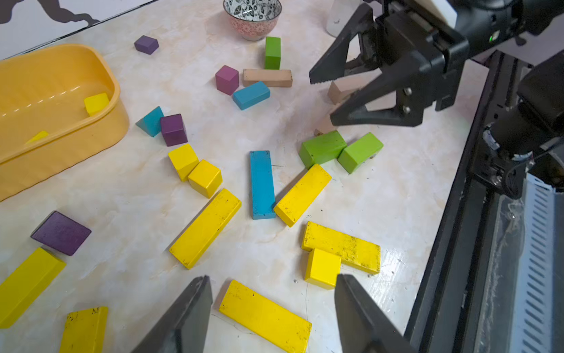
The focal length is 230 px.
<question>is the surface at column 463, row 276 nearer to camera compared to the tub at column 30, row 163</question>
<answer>No.</answer>
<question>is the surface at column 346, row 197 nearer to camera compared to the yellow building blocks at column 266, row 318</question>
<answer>No.</answer>
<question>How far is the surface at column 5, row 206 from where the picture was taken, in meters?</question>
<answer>~0.258 m.</answer>
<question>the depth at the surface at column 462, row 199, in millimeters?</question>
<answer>~354 mm.</answer>
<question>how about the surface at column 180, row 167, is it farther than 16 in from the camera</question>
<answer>No.</answer>
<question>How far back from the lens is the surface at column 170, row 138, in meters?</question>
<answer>~0.312 m.</answer>
